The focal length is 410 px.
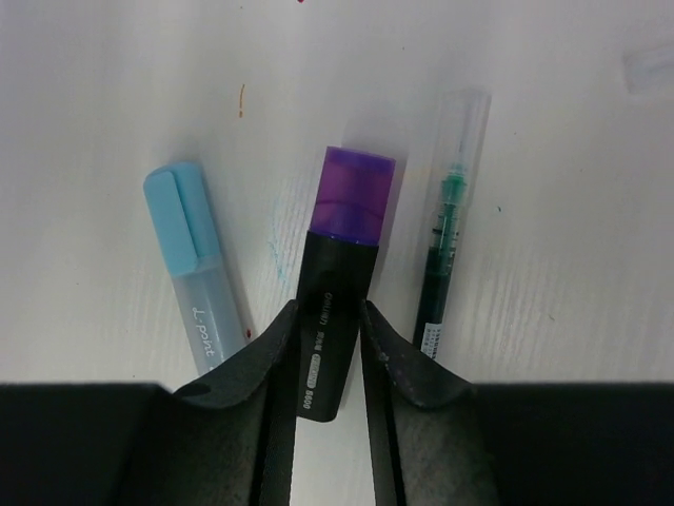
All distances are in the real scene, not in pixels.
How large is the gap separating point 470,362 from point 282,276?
0.266ft

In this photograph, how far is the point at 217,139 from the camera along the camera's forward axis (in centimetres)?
17.3

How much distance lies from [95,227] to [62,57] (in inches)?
3.13

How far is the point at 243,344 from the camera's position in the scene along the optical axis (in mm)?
173

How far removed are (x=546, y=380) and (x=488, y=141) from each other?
90 millimetres

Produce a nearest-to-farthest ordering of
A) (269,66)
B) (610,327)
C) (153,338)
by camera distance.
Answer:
(610,327) < (269,66) < (153,338)

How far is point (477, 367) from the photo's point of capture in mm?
155

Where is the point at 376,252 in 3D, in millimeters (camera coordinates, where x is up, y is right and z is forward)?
(1, 15, 153)

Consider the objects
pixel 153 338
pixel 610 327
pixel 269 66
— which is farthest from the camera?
pixel 153 338

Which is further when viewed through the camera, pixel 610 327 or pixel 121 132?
pixel 121 132

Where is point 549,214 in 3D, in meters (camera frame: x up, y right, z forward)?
(0.014, 0.076, 0.145)

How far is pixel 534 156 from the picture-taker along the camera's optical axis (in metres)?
0.145

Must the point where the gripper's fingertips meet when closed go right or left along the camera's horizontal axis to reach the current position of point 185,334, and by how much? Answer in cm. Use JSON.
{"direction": "left", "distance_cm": 6.5}

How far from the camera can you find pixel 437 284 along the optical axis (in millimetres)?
149

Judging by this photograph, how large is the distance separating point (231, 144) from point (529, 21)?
0.120 metres

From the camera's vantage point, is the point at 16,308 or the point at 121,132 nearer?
the point at 121,132

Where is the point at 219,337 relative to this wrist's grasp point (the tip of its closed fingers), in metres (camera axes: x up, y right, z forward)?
(-0.013, -0.045, 0.018)

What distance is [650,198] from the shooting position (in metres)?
0.138

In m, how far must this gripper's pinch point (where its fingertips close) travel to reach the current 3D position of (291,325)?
0.032

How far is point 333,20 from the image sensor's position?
0.158 metres

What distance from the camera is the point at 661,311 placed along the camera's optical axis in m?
0.140

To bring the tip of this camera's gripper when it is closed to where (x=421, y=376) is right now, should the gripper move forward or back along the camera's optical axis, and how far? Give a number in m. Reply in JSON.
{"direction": "back", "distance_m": 0.067}

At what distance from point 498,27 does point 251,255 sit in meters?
0.127

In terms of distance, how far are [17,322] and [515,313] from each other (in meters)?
0.236

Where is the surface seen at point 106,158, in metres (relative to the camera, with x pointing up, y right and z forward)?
(0.044, -0.104, 0.187)

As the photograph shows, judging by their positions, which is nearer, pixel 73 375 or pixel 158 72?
pixel 158 72

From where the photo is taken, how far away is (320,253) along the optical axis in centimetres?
15.1
